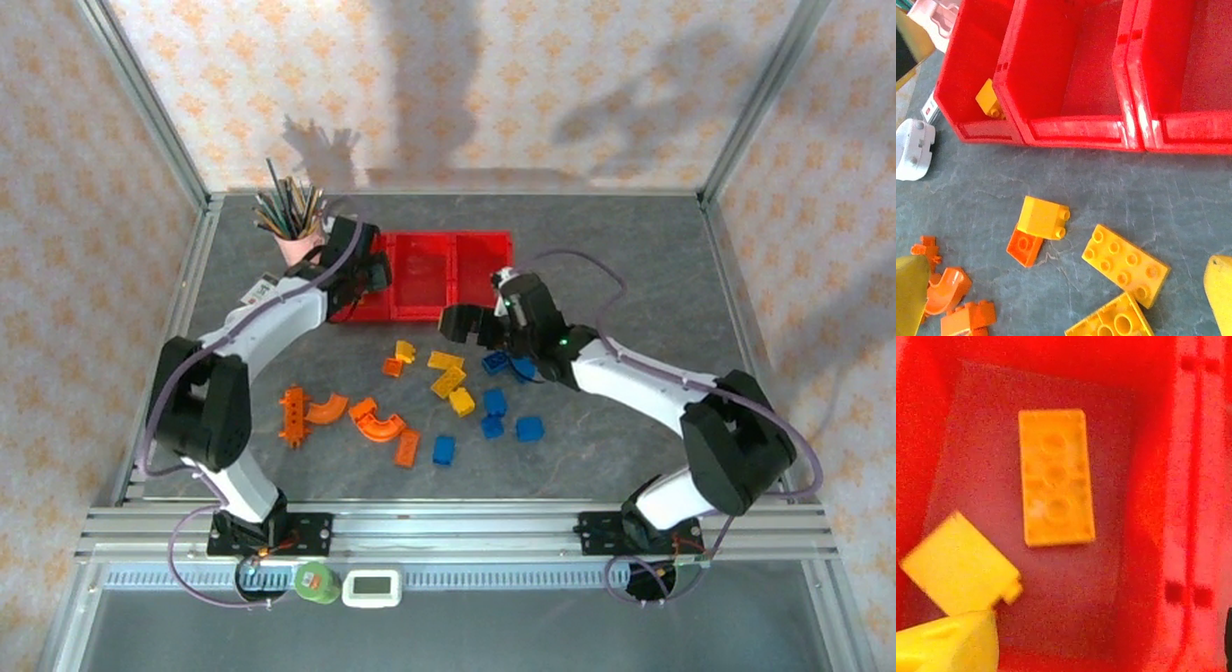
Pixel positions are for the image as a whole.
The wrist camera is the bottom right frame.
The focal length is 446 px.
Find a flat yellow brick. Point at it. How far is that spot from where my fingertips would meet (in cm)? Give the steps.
Where the fingertips would meet: at (1108, 630), depth: about 9.4 cm
Flat yellow brick: at (1056, 477), depth: about 20.7 cm
Ahead = object depth - fingertip depth = 20.7 - 9.4 = 11.3 cm
Right of the fingertips: about -2.3 cm
Down from the fingertips: about -3.0 cm
Distance = sqrt(ahead^2 + right^2 + down^2) = sqrt(11.3^2 + (-2.3)^2 + (-3.0)^2) = 11.9 cm
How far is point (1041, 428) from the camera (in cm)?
21.1
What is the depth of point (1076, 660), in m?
0.202
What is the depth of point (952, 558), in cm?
18.4
